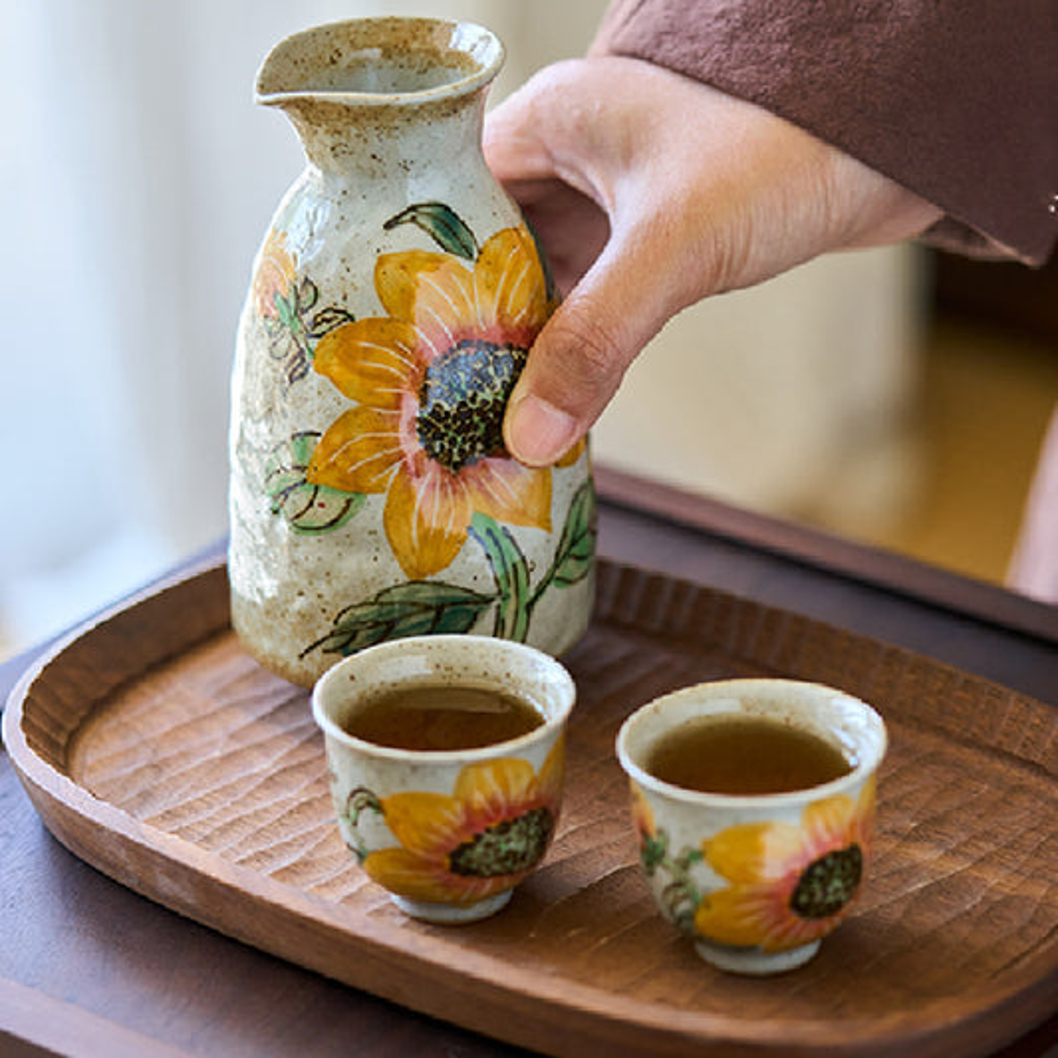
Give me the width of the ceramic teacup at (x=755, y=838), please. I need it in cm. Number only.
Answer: 5.7
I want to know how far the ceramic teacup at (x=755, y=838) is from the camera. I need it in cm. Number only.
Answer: 48.9
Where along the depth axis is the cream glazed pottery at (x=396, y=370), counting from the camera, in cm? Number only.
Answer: 55.4
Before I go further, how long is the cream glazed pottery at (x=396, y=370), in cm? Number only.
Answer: 13.4
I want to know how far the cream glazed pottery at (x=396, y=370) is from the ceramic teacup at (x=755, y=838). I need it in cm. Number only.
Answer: 13.4
